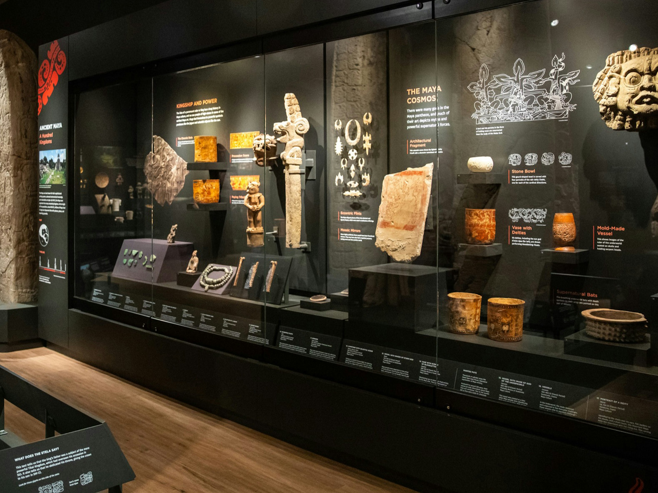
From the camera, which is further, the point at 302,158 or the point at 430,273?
the point at 302,158

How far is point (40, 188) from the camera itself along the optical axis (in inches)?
240

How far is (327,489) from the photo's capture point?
10.1ft

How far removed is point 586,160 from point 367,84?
1266 mm

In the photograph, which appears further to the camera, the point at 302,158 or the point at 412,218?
the point at 302,158

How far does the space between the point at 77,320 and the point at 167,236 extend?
1444 millimetres

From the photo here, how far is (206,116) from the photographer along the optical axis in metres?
4.36

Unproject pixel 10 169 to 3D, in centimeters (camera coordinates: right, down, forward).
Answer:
(-326, -79, 626)

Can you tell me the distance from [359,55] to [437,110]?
652 millimetres

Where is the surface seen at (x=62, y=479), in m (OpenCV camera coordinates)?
(-0.75, 0.66, 1.71)

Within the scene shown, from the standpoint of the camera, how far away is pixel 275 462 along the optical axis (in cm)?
342

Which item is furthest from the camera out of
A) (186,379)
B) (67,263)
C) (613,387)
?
(67,263)

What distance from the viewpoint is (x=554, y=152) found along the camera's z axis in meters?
2.63

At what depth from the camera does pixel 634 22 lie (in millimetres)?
2396

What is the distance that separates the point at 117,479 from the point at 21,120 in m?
5.62

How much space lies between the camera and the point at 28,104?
6.42m

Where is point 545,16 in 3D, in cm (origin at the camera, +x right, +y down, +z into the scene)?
(94, -101, 262)

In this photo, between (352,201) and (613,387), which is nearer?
(613,387)

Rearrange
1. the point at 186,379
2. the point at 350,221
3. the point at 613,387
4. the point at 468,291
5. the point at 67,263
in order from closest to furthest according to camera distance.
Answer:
the point at 613,387, the point at 468,291, the point at 350,221, the point at 186,379, the point at 67,263

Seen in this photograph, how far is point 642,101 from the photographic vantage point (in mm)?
2388

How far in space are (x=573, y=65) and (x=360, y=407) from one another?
6.54 feet

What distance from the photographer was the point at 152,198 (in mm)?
4945

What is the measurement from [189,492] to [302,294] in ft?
4.18
